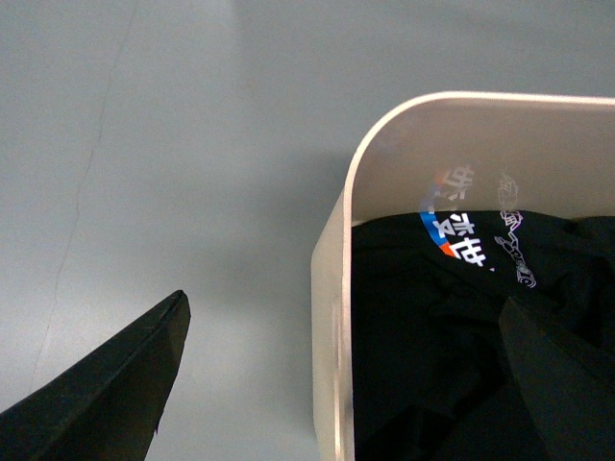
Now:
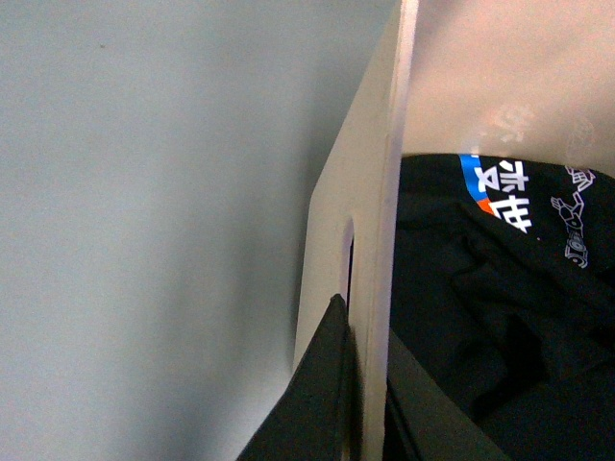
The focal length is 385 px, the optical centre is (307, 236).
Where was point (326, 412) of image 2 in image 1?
on the gripper
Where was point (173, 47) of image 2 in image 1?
[188, 64]
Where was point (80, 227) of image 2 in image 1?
[115, 241]
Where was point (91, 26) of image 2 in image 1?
[110, 50]
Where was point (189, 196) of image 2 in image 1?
[215, 205]
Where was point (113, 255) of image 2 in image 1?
[149, 266]
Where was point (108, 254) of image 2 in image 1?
[143, 265]
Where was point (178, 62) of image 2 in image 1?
[194, 79]
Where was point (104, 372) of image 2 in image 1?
hidden
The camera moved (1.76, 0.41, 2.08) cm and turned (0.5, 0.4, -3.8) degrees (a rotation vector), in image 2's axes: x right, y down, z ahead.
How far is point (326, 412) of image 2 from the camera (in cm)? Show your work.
Match in image 1: it moves with the camera, so can't triangulate
Depth ≈ 6.2 cm
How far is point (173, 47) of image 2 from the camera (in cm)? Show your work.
Match in image 1: (188, 64)
Lens distortion: small
With the camera's turn undone = (188, 64) rotated by (-0.5, -0.4, 3.8) degrees = (197, 60)
Parallax in x = 197 - 173 = 24 px
Pixels from centre = 197 - 307 = -110 px
Depth = (focal length × move right - pixels from centre × move ahead) / parallax = (385 × 1.76 - (-110) × 2.08) / 24 = (677.6 - (-228.8)) / 24 = 906.4 / 24 = 37.8 cm
